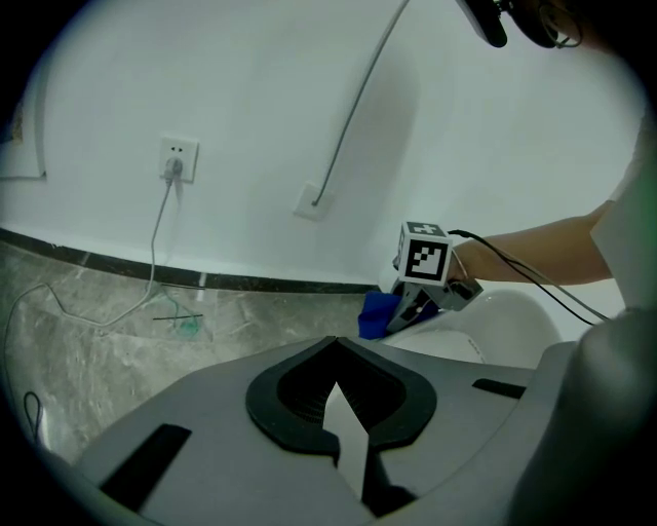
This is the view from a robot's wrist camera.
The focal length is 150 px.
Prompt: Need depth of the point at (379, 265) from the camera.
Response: ~79.7 centimetres.

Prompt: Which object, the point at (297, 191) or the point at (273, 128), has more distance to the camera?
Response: The point at (297, 191).

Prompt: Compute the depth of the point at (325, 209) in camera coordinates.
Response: ~44.0 centimetres.

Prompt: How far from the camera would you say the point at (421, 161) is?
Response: ~41.6 centimetres.

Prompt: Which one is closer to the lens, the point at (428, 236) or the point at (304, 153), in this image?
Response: The point at (428, 236).

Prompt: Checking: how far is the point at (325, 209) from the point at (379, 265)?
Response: ~47.8 centimetres.

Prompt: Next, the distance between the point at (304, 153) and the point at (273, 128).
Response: ~8.7 centimetres.

